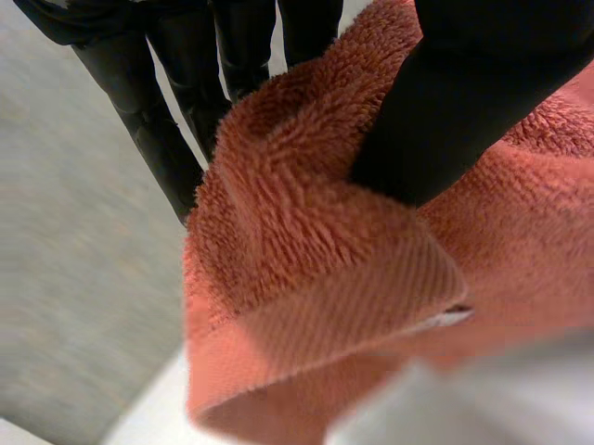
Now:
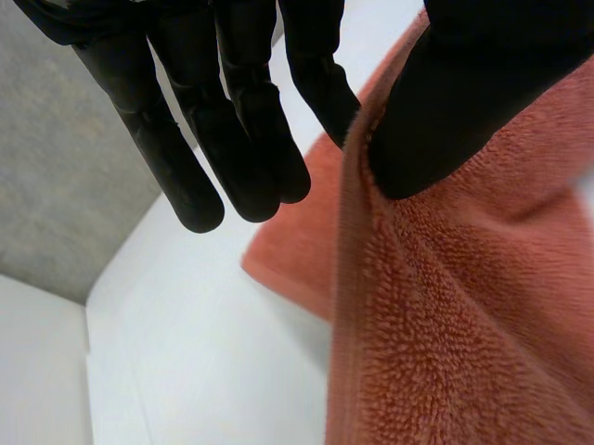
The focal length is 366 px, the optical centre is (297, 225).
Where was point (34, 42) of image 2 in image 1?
[98, 191]
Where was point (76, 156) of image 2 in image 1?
[115, 295]
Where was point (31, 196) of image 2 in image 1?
[63, 334]
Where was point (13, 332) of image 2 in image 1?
out of view
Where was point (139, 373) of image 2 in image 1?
out of view
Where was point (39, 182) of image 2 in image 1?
[74, 320]
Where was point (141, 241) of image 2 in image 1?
[163, 394]
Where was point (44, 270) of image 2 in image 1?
[58, 416]
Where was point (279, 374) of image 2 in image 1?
out of view
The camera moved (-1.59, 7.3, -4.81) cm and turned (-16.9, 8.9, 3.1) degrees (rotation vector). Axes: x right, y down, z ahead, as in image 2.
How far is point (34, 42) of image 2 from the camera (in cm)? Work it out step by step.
In image 1: (98, 191)
Lens distortion: small
With the camera's turn undone = (98, 191) rotated by (16.9, -8.9, -3.1) degrees = (-8, 80)
Disparity in x = -8 - 34 = -42 px
Pixels from centre = -8 - 297 = -305 px
Depth = (focal length × move right - pixels from centre × move ahead) / disparity = (366 × (-1.59) - (-305) × (-4.81)) / (-42) = (-581.94 - 1467.05) / (-42) = -2048.99 / (-42) = 48.8 cm
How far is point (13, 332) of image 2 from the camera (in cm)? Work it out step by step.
In image 1: out of view, so can't triangulate
Depth by eye ≈ 44.6 cm
